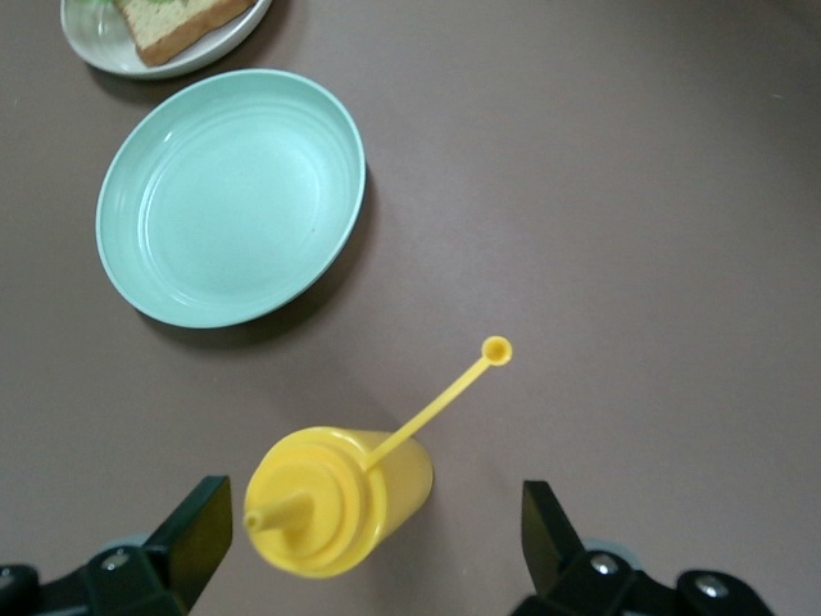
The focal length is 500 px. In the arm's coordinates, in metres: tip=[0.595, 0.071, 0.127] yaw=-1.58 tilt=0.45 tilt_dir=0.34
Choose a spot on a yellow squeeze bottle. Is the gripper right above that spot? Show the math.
Yellow squeeze bottle: pixel (331, 490)
Where the gripper would land: (381, 490)
Offset right in the image ≈ -0.012 m
Offset up in the image ≈ 0.001 m
Image right, in the arm's axes = (cos(yaw), sin(yaw)) = (cos(-1.58), sin(-1.58)) = (-0.009, -1.000)
Image up, in the arm's axes = (-sin(yaw), cos(yaw)) = (1.000, -0.009)
Move = offset right · image right + offset up · image up = -0.012 · (-0.009, -1.000) + 0.001 · (1.000, -0.009) = (0.001, 0.012) m
Target = tip + move = (0.595, 0.071) + (0.001, 0.012) = (0.596, 0.083) m
Distance to move = √(0.001² + 0.012²) = 0.012 m
Lined up (within 0.02 m)? 0.012 < 0.02, so yes
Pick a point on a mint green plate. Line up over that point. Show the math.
Mint green plate: pixel (232, 193)
Where the gripper would land: (381, 490)
Offset right in the image ≈ -0.142 m
Offset up in the image ≈ 0.202 m
Image right, in the arm's axes = (cos(yaw), sin(yaw)) = (cos(-1.58), sin(-1.58)) = (-0.009, -1.000)
Image up, in the arm's axes = (-sin(yaw), cos(yaw)) = (1.000, -0.009)
Move = offset right · image right + offset up · image up = -0.142 · (-0.009, -1.000) + 0.202 · (1.000, -0.009) = (0.203, 0.140) m
Target = tip + move = (0.595, 0.071) + (0.203, 0.140) = (0.798, 0.211) m
Distance to move = √(0.203² + 0.140²) = 0.247 m
Lined up before moving (within 0.02 m)? 0.247 ≥ 0.02, so no
